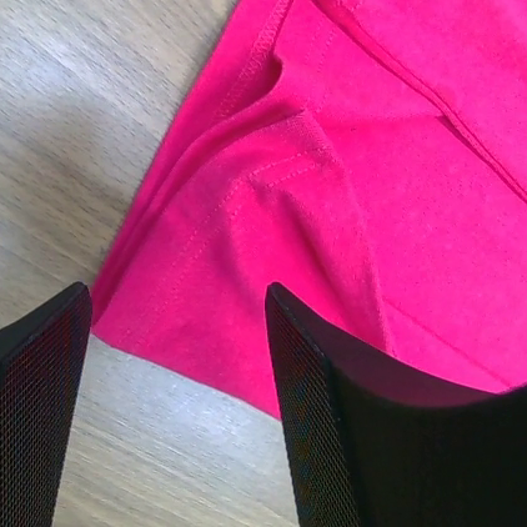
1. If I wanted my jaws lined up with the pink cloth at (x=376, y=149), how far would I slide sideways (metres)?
Probably 0.08 metres to the right.
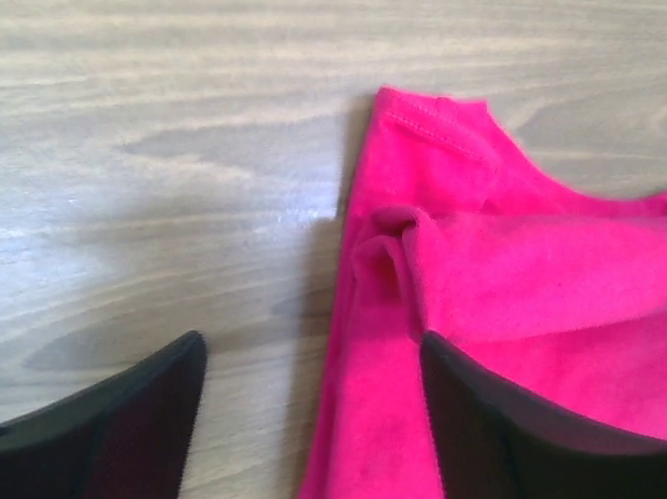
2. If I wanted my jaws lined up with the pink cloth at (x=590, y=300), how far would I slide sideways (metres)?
Probably 0.12 metres to the right.
